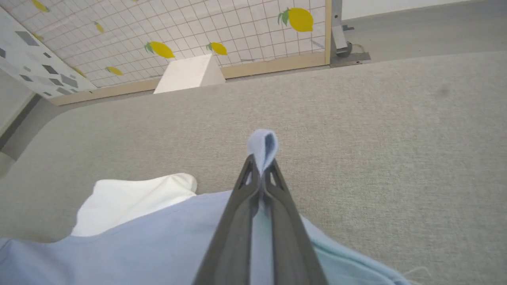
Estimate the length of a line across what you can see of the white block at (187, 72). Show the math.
Actual size: about 25.0 cm
Endpoints: (162, 76), (220, 68)
Apparent size = sqrt((220 - 162)^2 + (76 - 68)^2) = 59 px
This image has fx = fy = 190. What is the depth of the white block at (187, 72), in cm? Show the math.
Distance from the camera = focal length * actual size / apparent size = 190 * 25.0 / 59 = 80.5 cm
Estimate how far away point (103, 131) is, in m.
0.346
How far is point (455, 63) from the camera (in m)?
0.232
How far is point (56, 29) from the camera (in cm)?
77.9
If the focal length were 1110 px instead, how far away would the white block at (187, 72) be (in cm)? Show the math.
Distance from the camera = focal length * actual size / apparent size = 1110 * 25.0 / 59 = 470.3 cm
